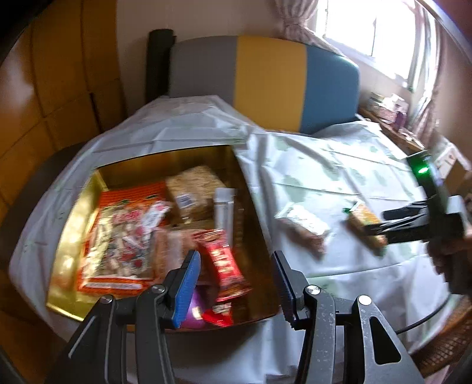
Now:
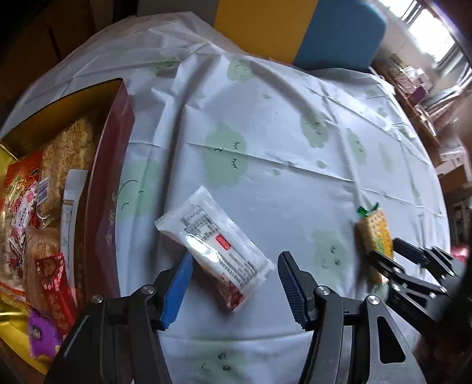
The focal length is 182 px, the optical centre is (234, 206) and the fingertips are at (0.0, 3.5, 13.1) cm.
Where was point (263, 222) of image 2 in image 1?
[321, 216]
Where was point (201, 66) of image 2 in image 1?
[260, 142]
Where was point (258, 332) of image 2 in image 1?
[338, 268]
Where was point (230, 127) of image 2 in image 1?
[290, 175]
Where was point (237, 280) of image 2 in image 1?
[321, 239]
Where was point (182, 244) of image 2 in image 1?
[291, 224]
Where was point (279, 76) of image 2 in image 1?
[303, 144]
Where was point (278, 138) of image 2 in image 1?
[314, 178]
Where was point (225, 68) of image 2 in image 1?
[273, 143]
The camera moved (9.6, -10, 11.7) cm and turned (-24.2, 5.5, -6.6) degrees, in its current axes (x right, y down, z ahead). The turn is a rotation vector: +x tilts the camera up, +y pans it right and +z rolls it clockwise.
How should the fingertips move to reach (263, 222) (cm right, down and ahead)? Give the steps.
Match in image 1: (321, 216)
Lens distortion: small
Corrected for the turn = (321, 216) rotated by (24.2, -5.5, 6.6) degrees = (307, 147)
Parallax in y = 147 − 222 = -75 px
Pixels from centre = 147 − 206 = -59 px
Depth = (focal length × move down − pixels from centre × move ahead) ÷ parallax = (182 × (-10) − (-59) × 11.7) ÷ (-75) = (-1820 − (-690.3)) ÷ (-75) = -1129.7 ÷ (-75) = 15.1 cm
Right of the camera = (x − centre x) × depth ÷ focal length = (263 − 234) × 15.1 ÷ 182 = 2.4 cm
Down from the camera = (y − centre y) × depth ÷ focal length = (222 − 206) × 15.1 ÷ 182 = 1.3 cm
From the fingertips = (right, down, depth) − fingertips = (2.4, 1.3, 15.1) − (0.0, 3.5, 13.1) = (2.4, -2.2, 2.0) cm
If I closed now, would that point be between the fingertips? no
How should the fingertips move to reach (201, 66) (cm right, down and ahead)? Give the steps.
Match in image 1: (260, 142)
Lens distortion: too large to triangulate
Depth by eye ≈ 19.0 cm
Right of the camera ≈ -4.4 cm
Down from the camera ≈ -19.1 cm
From the fingertips = (right, down, depth) − fingertips = (-4.4, -19.1, 19.0) − (0.0, 3.5, 13.1) = (-4.4, -22.6, 5.9) cm
If I closed now, would that point be between the fingertips? no
